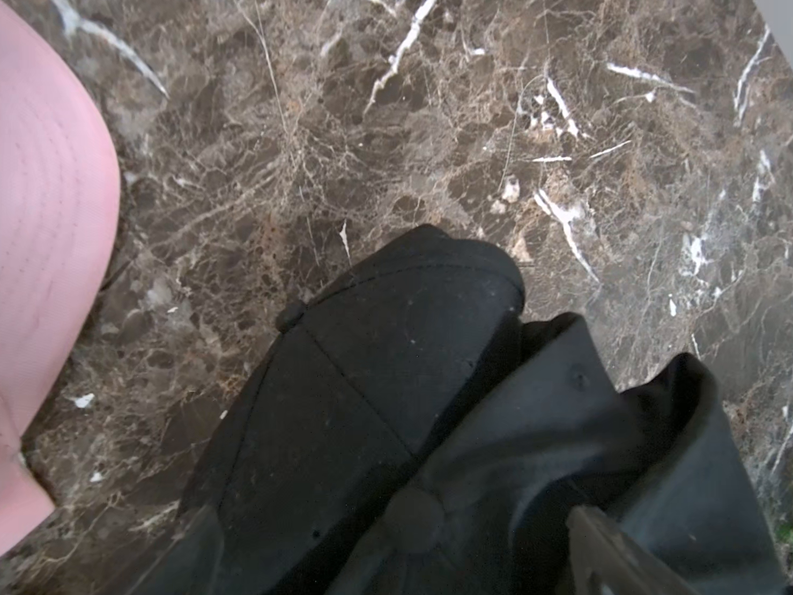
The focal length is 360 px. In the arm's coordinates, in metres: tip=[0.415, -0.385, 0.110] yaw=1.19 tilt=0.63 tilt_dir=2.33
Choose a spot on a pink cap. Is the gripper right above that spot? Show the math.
Pink cap: pixel (1, 186)
Going straight down, the gripper lands at: (380, 505)
Error right in the image ~ -0.129 m
Error up in the image ~ 0.100 m
Image right, in the arm's axes = (cos(yaw), sin(yaw)) = (cos(1.19), sin(1.19)) = (0.372, 0.928)
Image up, in the arm's axes = (-sin(yaw), cos(yaw)) = (-0.928, 0.372)
Move = error right * image right + error up * image up = -0.129 * (0.372, 0.928) + 0.100 * (-0.928, 0.372) = (-0.141, -0.083) m
Goal = tip + move = (0.415, -0.385) + (-0.141, -0.083) = (0.274, -0.468) m
Length of the move = sqrt((-0.141)**2 + (-0.083)**2) = 0.164 m
Lined up (within 0.02 m)? 0.164 >= 0.02, so no
